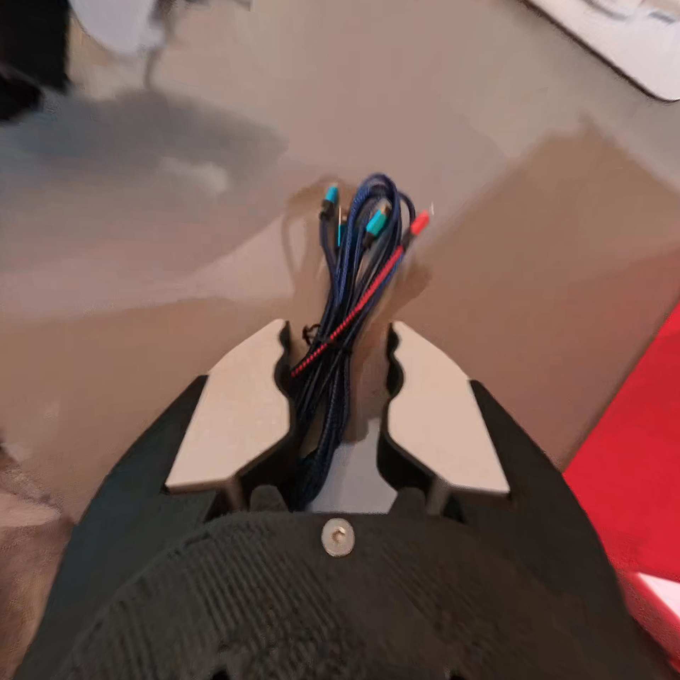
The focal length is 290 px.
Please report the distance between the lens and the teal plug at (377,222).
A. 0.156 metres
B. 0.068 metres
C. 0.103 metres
A.
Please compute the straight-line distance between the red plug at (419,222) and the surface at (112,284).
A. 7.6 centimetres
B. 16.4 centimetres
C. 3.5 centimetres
B.
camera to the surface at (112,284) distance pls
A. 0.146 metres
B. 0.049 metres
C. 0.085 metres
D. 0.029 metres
A.
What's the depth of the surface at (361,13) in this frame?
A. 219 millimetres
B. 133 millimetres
A.
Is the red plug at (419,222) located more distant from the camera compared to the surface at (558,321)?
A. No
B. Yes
A.
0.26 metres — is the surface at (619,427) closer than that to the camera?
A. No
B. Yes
B.
